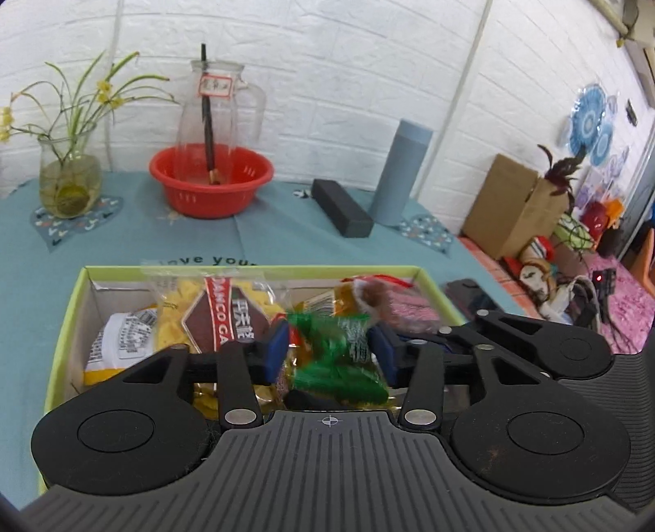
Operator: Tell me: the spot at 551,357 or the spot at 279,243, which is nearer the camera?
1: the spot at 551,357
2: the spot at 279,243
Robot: 1: the spot at 551,357
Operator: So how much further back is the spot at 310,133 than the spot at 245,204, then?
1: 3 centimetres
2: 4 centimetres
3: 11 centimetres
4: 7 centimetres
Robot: 3: 11 centimetres
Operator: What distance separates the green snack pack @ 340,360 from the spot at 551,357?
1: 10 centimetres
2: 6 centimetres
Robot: 1: 10 centimetres
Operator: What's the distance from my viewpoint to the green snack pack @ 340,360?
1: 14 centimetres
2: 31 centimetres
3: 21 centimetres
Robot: 1: 14 centimetres
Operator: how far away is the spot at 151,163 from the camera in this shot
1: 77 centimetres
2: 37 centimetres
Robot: 2: 37 centimetres
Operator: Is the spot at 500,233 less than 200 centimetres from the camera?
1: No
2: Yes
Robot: 2: Yes
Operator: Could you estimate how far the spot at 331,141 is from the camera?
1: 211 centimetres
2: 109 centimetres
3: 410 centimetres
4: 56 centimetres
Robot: 4: 56 centimetres
